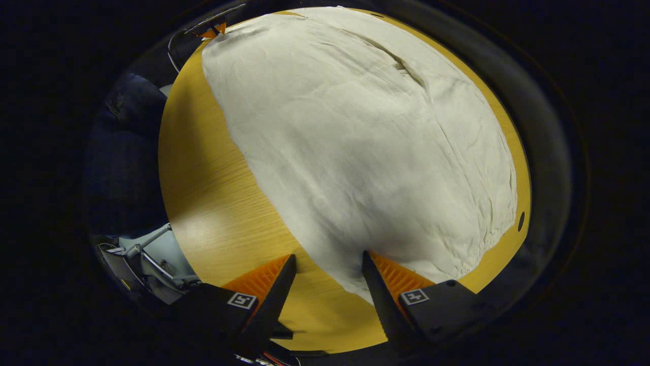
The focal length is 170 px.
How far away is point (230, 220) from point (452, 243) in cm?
23.0

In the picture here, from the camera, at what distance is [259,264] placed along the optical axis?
133 mm

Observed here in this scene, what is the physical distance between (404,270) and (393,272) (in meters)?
0.011

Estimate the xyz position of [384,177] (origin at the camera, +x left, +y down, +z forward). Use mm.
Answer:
(-49, -9, 130)

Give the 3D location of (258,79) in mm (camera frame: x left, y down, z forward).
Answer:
(72, -130, 126)

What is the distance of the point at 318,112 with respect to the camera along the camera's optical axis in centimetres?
12.9

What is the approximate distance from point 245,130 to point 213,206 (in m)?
0.088

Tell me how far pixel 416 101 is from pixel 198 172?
245 mm

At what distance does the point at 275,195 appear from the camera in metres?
0.131

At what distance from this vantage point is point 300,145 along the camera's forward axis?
130mm

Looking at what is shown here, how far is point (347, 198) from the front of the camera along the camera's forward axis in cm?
13.0

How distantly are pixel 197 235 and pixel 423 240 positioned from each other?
0.238m

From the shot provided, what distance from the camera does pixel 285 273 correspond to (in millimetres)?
104

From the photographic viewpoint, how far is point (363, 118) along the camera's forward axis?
0.424ft

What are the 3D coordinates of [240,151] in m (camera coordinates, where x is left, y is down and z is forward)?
(0.077, -0.037, 0.131)

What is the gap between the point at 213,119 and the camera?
129 millimetres

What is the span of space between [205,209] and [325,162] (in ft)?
0.432

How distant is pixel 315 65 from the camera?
12.7 centimetres
